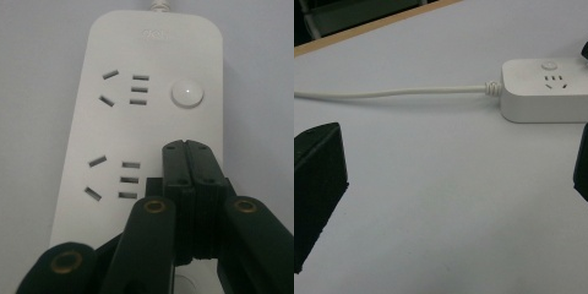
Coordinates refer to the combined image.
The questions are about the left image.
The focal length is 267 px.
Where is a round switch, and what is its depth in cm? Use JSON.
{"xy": [186, 93], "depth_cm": 12.2}
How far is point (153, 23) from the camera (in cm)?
13.5
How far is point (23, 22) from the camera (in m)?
0.174
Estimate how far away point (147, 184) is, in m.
0.101
